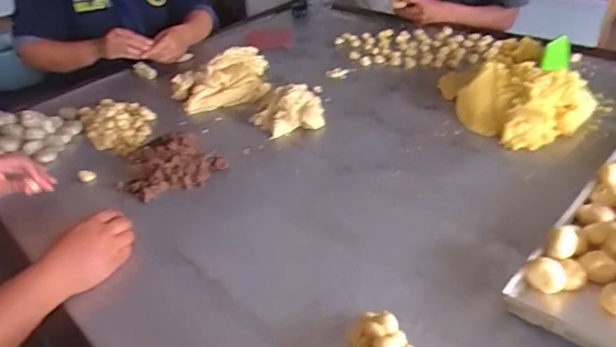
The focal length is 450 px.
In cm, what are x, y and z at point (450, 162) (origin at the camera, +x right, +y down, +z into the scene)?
(24.3, -1.9, 77.1)

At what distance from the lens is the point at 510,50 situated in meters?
0.918

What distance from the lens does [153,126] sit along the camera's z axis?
987 millimetres

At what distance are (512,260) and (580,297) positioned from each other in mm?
85

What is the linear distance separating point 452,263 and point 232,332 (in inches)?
11.52

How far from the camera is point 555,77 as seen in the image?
797 mm

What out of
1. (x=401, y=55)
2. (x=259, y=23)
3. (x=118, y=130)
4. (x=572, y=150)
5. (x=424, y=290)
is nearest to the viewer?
(x=424, y=290)

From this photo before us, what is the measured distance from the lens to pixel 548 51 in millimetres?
846

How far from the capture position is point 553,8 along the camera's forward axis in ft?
5.745

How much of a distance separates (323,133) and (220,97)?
0.278m

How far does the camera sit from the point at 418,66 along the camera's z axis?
3.601ft

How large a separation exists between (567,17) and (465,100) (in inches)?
50.18

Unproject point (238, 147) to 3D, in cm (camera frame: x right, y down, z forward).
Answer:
(-13.7, -5.2, 88.7)

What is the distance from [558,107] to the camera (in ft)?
2.606

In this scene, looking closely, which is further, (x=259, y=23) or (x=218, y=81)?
(x=259, y=23)

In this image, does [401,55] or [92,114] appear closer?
[92,114]

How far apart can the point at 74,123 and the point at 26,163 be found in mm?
258

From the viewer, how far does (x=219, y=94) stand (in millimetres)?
1019

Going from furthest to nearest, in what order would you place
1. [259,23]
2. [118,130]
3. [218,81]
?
[259,23] → [218,81] → [118,130]

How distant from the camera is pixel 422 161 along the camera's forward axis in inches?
30.66

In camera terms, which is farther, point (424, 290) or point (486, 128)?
point (486, 128)

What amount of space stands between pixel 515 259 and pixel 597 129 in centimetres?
37.7

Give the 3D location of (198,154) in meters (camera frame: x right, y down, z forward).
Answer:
(-0.192, -0.034, 0.793)
